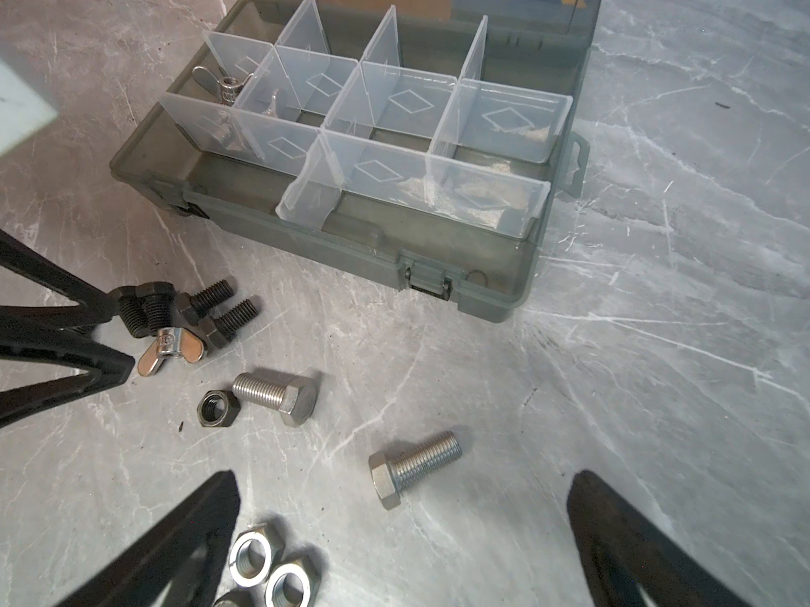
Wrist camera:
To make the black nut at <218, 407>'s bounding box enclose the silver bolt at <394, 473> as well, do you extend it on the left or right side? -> Right.
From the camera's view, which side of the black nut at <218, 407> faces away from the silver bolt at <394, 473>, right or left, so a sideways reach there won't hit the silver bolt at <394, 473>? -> Left.
